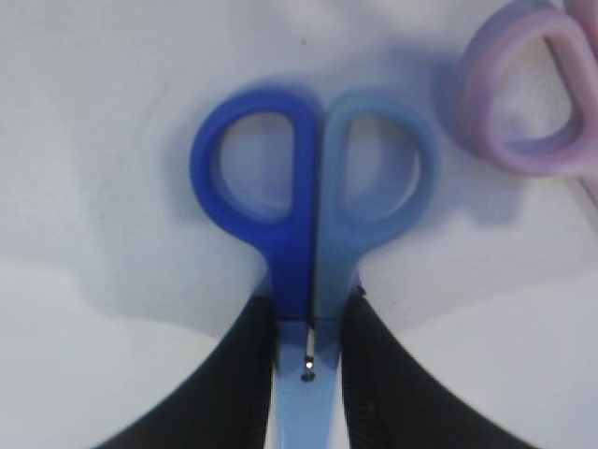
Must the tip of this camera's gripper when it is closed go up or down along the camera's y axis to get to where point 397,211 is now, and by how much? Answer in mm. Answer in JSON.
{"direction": "up", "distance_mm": 35}

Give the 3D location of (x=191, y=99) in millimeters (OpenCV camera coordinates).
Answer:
(-23, -23, 98)

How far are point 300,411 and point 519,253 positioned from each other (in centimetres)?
7.3

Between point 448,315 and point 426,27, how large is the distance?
7.5 cm

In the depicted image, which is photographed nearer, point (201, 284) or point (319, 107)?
point (319, 107)

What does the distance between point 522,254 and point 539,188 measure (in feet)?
0.06

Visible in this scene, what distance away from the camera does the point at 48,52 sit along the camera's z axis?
0.09 meters

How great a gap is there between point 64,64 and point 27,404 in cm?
10.2

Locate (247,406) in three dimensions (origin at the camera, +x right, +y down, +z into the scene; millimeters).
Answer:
(-8, 30, 72)

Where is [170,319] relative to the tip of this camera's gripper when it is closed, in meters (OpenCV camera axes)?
(-0.037, -0.006, 0.004)

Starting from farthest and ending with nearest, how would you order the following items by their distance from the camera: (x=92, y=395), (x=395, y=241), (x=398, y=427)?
1. (x=92, y=395)
2. (x=395, y=241)
3. (x=398, y=427)

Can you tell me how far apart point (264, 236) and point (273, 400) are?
54mm

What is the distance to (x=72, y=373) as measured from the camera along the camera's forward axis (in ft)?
0.43

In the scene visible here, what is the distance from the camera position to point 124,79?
0.10m

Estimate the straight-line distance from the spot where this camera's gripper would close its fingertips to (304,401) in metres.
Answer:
0.02

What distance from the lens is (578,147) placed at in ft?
0.34

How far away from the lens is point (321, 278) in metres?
0.11

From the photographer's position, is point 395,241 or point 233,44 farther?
point 395,241

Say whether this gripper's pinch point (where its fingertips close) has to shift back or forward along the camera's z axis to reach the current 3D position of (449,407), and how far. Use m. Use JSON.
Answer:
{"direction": "back", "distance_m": 0.048}

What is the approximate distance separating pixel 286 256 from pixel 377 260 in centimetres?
2.6

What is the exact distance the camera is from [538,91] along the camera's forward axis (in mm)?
100

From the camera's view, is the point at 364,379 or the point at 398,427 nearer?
the point at 398,427

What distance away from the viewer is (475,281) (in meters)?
0.12

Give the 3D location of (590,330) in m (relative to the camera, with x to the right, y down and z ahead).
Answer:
(0.082, 0.034, 0.131)

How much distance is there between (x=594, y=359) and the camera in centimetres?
13.6

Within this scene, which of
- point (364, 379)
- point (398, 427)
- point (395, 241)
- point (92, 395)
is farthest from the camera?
point (92, 395)

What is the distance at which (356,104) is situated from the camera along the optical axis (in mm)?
97
